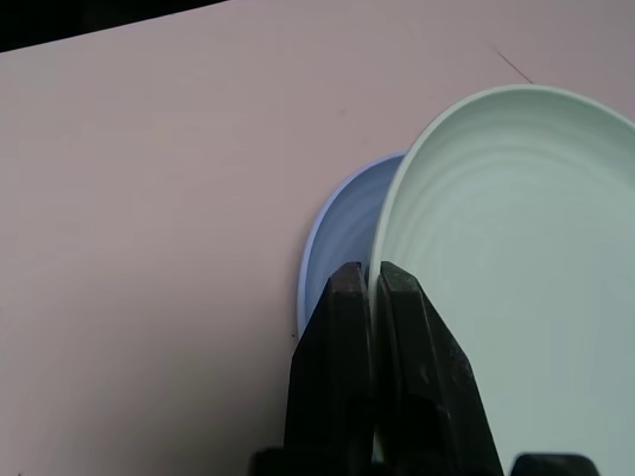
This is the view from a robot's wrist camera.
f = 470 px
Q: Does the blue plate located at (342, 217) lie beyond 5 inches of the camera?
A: Yes
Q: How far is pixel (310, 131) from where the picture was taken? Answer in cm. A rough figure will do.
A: 25 centimetres
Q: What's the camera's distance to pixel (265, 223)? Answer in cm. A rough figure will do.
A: 21 centimetres
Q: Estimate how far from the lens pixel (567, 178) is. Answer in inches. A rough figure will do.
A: 7 inches
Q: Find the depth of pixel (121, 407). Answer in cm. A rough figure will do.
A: 15 centimetres
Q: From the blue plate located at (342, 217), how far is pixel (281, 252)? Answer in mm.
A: 31 millimetres
